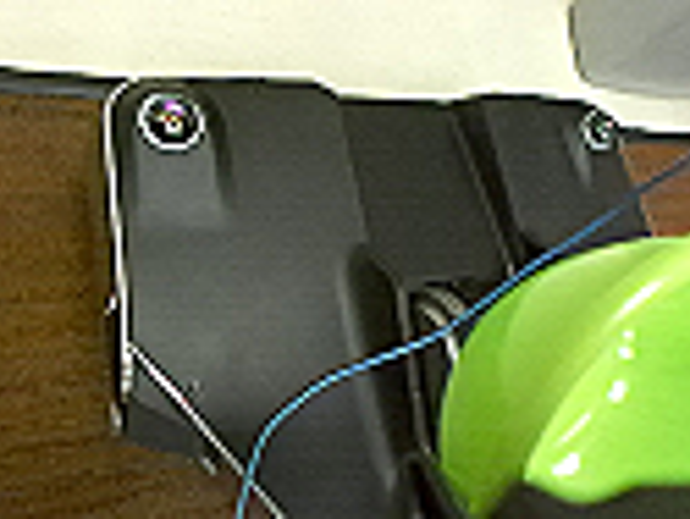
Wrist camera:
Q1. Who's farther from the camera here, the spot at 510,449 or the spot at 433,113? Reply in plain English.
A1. The spot at 433,113, it's more distant.

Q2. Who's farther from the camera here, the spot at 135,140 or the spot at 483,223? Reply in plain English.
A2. The spot at 483,223, it's more distant.

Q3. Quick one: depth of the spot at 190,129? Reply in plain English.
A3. It's 17.8 in away.

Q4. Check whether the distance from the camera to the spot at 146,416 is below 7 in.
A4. No.

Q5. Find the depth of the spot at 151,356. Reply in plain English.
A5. The camera is 15.8 in from the spot at 151,356.

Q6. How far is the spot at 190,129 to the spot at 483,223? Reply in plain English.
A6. About 13.5 in, straight-line.

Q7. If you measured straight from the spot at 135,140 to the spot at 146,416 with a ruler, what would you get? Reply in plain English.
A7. Close to 9.3 in.

